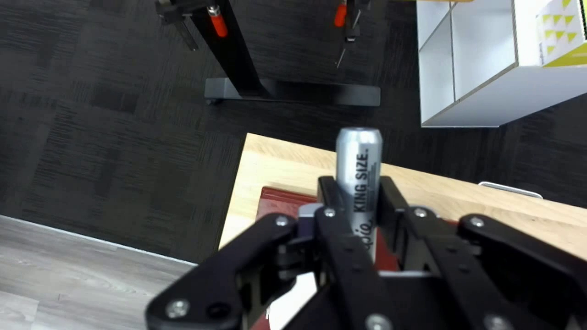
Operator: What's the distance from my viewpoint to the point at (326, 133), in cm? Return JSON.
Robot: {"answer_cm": 133.9}
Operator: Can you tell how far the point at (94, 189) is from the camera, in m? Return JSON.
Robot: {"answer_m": 1.335}
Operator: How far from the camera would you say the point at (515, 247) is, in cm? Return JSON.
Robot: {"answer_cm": 10.7}
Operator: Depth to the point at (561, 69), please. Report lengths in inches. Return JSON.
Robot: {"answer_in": 28.9}
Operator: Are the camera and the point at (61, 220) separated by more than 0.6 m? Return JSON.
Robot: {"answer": true}
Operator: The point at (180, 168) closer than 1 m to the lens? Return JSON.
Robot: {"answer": false}
